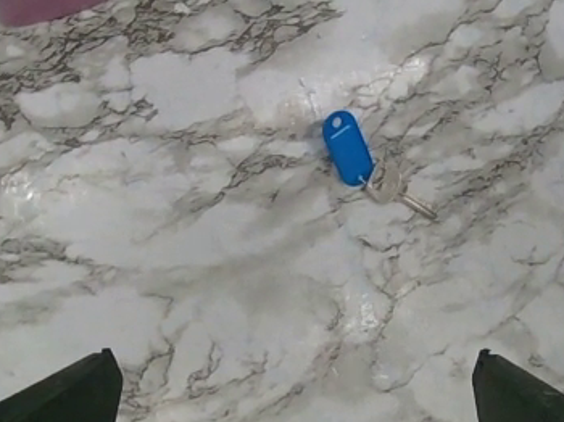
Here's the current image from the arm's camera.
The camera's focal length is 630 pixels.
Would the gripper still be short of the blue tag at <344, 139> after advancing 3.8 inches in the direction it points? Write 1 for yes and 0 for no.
1

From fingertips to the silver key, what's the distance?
approx 10.2 inches

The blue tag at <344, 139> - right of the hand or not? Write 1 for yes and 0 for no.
1

